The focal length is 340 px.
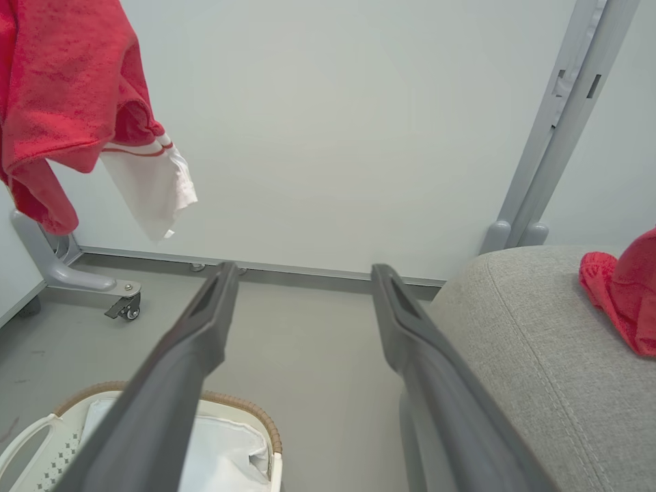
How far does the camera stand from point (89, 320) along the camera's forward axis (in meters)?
0.68

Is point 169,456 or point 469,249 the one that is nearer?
point 169,456

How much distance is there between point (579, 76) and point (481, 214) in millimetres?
258

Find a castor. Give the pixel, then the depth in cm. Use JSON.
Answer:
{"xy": [125, 308], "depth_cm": 66.3}

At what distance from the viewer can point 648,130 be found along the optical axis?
0.57 meters

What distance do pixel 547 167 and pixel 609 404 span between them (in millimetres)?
487

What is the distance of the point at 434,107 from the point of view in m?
0.57

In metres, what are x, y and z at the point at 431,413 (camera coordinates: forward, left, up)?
(0.066, -0.020, -0.032)

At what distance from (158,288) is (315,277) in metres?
0.39

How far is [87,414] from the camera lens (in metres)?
0.40

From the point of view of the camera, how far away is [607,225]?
0.67 meters

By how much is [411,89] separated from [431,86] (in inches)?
1.24

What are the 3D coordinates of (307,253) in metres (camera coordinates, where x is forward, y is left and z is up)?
(0.746, 0.047, -0.017)

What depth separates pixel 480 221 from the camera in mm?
680

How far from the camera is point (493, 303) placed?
355mm

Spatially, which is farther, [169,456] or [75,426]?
[75,426]

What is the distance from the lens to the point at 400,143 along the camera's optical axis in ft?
1.98

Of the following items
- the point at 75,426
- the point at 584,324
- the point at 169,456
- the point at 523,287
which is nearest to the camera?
the point at 169,456

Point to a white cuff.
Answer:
(149, 185)
